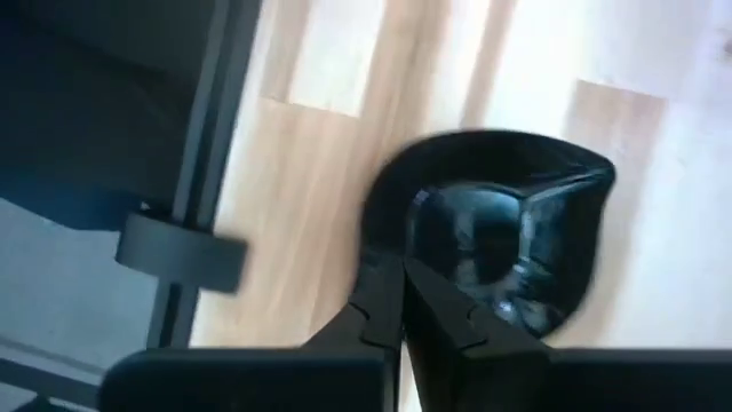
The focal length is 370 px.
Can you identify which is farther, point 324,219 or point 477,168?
point 324,219

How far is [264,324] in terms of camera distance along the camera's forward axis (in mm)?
174

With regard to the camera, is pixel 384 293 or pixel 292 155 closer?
pixel 384 293

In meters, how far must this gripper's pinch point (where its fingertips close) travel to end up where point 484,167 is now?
0.059

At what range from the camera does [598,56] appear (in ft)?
0.504

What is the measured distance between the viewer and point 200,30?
6.64 inches

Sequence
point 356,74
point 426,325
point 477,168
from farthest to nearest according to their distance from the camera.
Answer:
point 356,74 > point 477,168 > point 426,325

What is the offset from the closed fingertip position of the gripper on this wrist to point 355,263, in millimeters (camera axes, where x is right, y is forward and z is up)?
(-16, 59, -6)

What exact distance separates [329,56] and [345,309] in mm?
128

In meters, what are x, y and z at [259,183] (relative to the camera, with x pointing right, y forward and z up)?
(-0.050, 0.171, 0.012)

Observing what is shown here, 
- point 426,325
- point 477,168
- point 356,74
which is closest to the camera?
point 426,325

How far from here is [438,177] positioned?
145 mm

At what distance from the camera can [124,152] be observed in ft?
0.576

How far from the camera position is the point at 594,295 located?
6.22 inches

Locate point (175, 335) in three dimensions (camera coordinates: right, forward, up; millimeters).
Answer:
(-91, 175, -60)

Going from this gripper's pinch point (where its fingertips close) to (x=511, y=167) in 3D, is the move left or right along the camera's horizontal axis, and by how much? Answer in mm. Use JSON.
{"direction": "right", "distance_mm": 45}

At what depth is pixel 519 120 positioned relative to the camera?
158 mm

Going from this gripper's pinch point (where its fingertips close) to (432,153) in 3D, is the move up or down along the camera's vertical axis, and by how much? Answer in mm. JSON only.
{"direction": "up", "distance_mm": 40}

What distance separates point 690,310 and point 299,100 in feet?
0.623

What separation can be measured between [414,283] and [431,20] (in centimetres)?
12.4

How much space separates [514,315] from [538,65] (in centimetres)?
10.4

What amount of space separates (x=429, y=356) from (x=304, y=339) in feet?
0.358

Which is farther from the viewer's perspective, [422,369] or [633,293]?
[633,293]

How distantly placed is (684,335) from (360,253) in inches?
5.53

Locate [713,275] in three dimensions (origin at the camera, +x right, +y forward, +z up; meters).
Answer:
(0.143, 0.153, -0.027)

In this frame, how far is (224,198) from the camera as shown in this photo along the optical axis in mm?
173

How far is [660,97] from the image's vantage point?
152mm
